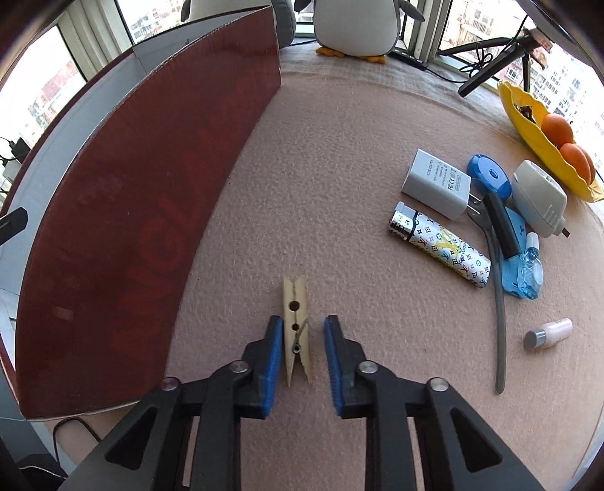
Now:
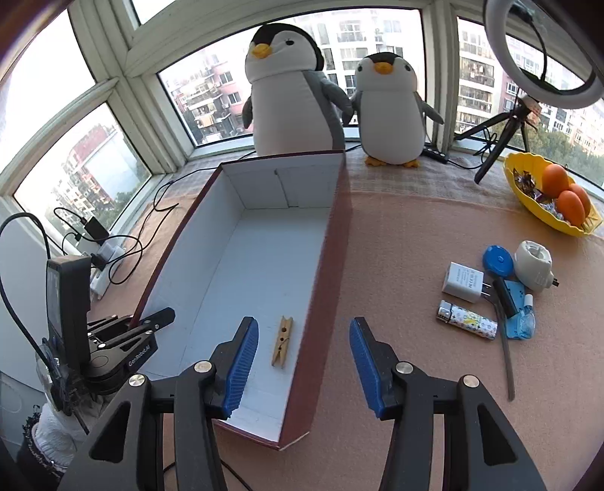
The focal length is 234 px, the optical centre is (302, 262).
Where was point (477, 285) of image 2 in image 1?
[461, 191]
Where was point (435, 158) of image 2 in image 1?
[410, 62]
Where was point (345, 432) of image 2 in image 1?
hidden
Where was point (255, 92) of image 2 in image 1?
out of view
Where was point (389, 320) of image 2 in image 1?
[300, 220]
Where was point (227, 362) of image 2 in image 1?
on the gripper
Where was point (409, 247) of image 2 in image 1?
[353, 127]
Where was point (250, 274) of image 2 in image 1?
hidden
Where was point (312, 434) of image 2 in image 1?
hidden
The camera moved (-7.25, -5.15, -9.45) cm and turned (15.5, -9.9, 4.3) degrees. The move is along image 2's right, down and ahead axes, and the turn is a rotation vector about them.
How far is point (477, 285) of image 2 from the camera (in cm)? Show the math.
Match in image 1: (461, 191)
Lens distortion: too large to triangulate
Depth: about 21.1 cm
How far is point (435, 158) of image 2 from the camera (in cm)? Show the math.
Match in image 1: (410, 62)
Lens distortion: too large to triangulate
Depth: about 37.7 cm
